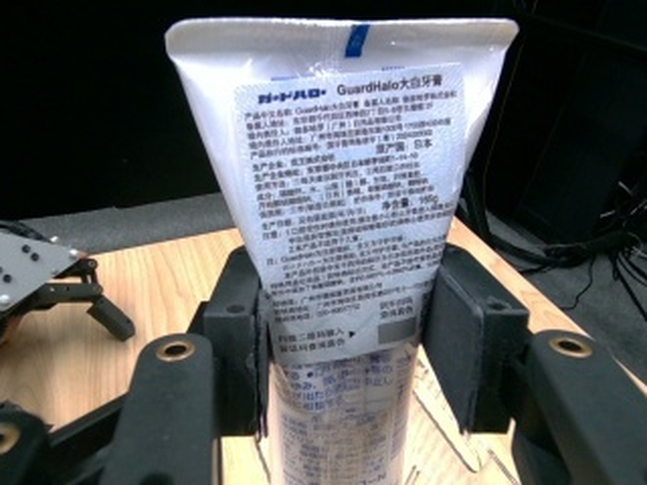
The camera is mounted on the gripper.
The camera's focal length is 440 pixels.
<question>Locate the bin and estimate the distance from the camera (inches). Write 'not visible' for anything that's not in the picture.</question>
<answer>not visible</answer>
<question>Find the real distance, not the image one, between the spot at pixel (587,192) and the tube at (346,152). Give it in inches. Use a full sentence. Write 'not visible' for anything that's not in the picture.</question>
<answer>Taking depth into account, the spot at pixel (587,192) and the tube at (346,152) are 64.7 inches apart.</answer>
